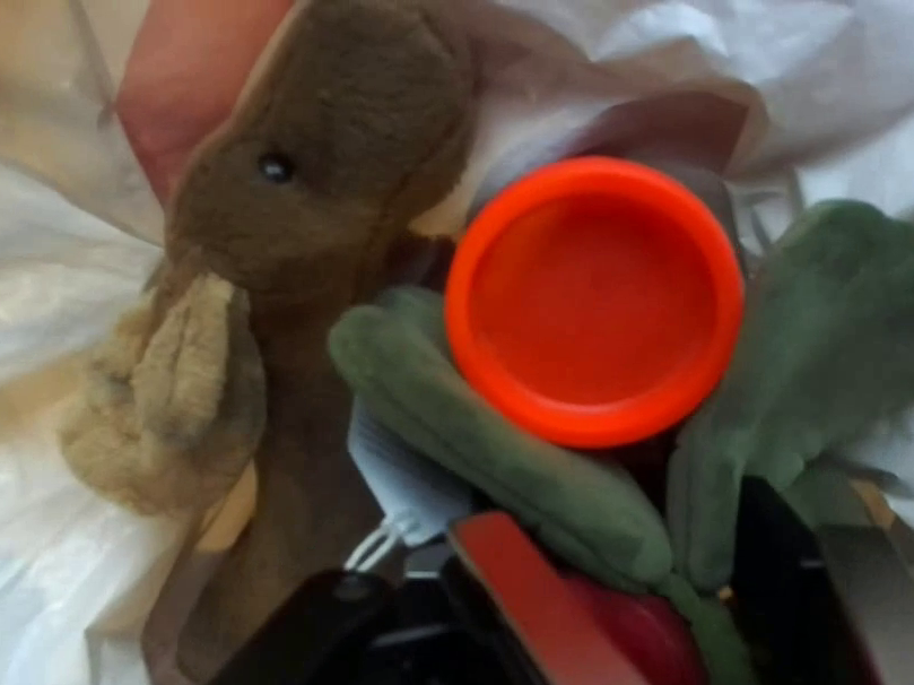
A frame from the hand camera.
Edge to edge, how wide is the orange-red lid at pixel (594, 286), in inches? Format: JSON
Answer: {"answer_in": 1.8}
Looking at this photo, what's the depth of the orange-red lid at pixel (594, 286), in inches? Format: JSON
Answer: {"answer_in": 5.4}
